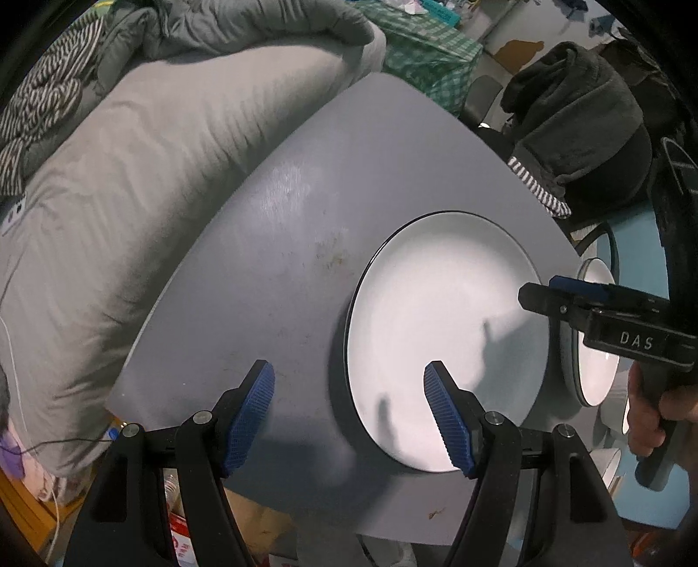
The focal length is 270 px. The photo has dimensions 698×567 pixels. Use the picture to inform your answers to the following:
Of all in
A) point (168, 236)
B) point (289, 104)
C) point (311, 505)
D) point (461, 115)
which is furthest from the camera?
point (289, 104)

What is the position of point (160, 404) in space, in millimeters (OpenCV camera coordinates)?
(-118, 69, 128)

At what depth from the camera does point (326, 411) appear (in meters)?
0.157

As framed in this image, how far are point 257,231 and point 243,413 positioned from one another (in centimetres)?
11.3

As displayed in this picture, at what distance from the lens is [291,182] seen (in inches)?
6.53

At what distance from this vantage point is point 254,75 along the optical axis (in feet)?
1.385

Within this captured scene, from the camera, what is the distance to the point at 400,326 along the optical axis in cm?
16.8

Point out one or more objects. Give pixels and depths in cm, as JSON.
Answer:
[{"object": "grey table", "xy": [270, 271], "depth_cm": 15.7}, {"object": "single white plate", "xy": [444, 339], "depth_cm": 17.9}]

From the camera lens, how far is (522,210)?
22.6 cm

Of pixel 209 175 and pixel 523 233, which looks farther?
pixel 209 175

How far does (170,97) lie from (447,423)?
69.7 cm

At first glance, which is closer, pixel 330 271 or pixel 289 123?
pixel 330 271

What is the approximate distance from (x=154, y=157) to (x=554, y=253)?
640 mm

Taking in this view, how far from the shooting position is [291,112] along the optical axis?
0.528m

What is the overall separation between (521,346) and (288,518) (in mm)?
221

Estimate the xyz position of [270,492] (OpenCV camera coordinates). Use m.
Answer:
(-0.053, 0.134, 0.139)

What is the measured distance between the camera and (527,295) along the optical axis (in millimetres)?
140

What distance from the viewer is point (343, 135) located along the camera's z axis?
180 millimetres
